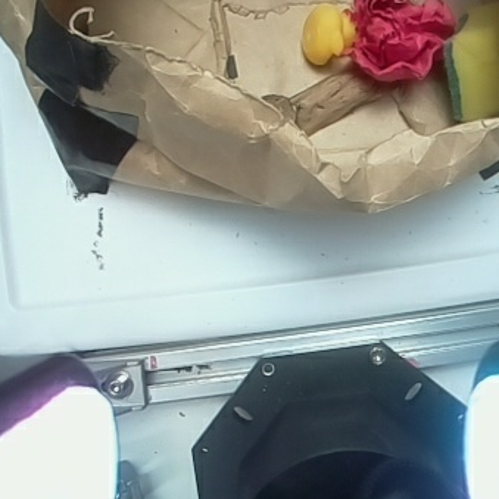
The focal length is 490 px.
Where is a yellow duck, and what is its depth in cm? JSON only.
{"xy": [327, 33], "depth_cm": 27.1}
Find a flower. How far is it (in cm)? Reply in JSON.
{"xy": [402, 25], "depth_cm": 25.6}
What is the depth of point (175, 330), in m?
0.281
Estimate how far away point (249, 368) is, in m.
0.278
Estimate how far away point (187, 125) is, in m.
0.179
